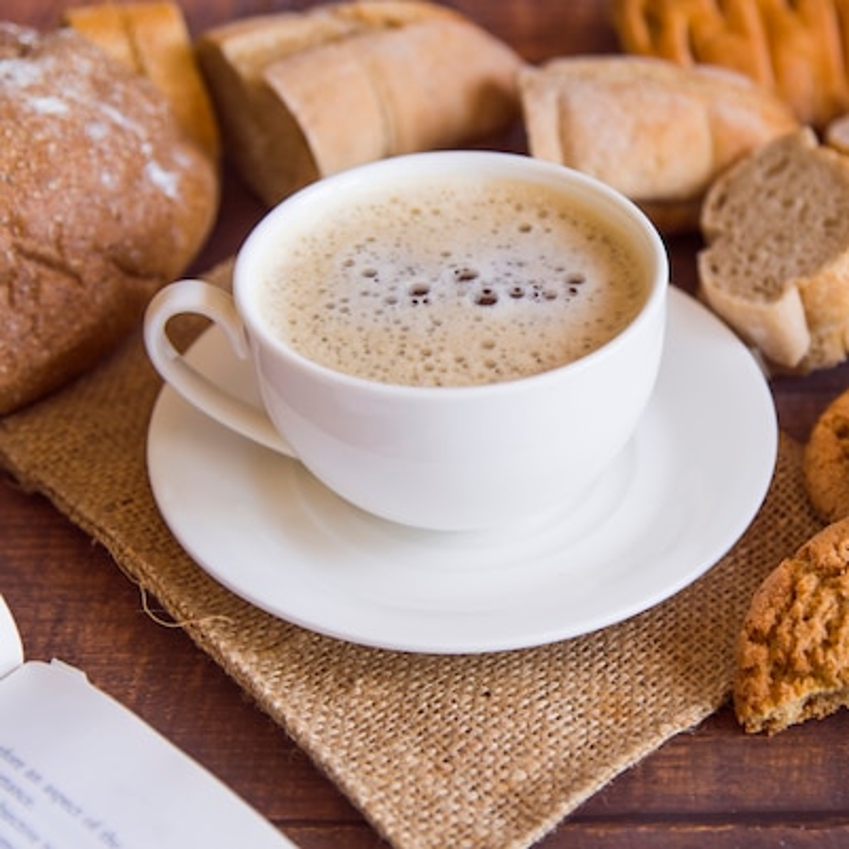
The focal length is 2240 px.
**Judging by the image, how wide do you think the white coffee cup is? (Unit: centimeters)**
~8.5 centimeters

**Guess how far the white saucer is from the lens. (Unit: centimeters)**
~52.9 centimeters

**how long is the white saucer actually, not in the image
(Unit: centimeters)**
~13.9 centimeters

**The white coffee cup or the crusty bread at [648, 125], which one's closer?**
the white coffee cup

